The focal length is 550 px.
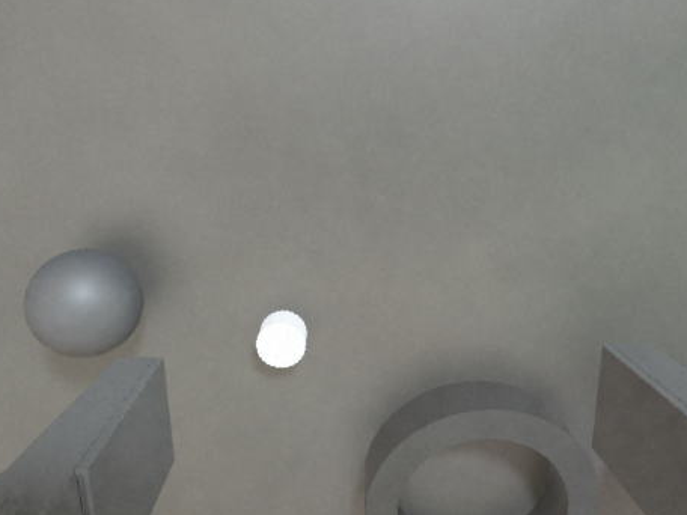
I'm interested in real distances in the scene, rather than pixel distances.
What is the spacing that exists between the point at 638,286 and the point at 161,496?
24.3 cm

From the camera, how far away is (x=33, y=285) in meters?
0.199

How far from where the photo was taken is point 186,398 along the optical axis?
25.3 centimetres

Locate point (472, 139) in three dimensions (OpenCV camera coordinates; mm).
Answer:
(52, -48, 220)

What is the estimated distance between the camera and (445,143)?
0.724ft

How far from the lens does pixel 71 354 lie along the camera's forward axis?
20.5cm

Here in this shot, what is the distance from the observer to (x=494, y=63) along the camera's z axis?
212 millimetres

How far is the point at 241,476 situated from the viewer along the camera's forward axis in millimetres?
265

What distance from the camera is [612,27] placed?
209mm

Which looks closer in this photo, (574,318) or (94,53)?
(94,53)

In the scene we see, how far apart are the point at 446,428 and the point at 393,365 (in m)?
0.036

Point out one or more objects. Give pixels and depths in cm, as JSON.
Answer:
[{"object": "ball", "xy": [83, 303], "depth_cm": 19.6}, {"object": "cap", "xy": [282, 339], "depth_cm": 23.0}]

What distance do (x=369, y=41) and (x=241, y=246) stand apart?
97mm

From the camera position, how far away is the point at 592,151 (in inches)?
8.76

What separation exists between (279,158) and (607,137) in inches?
5.23

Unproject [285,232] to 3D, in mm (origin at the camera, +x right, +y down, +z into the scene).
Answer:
(-24, -11, 231)
